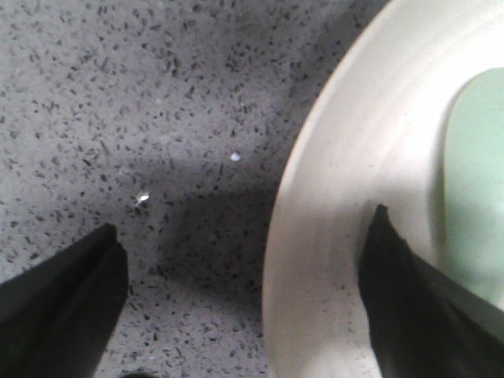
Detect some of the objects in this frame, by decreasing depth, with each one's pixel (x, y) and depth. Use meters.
light green object: [473, 167]; 0.121 m
white plate: [372, 135]; 0.117 m

